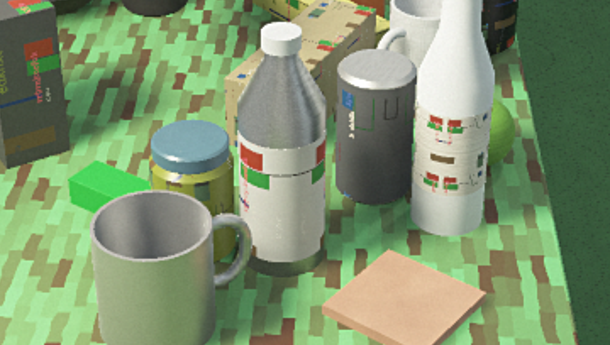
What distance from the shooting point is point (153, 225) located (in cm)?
97.8

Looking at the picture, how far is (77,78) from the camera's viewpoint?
4.258 ft

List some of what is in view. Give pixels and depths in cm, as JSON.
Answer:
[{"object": "can", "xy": [375, 125], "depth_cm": 106.3}, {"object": "bottle", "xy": [453, 110], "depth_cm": 100.9}, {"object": "tile", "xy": [404, 305], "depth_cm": 98.5}]

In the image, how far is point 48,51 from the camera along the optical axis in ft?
3.67

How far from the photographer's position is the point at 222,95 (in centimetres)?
127.0

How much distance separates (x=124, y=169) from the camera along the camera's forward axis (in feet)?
3.79

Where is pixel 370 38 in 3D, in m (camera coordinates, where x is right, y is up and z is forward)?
(0.065, 0.134, 1.277)

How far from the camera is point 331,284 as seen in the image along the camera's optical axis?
101.9 centimetres

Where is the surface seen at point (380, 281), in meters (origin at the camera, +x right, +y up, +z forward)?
(0.059, -0.085, 1.009)

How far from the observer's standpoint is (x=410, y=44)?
3.996 ft

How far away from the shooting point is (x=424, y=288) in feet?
3.29
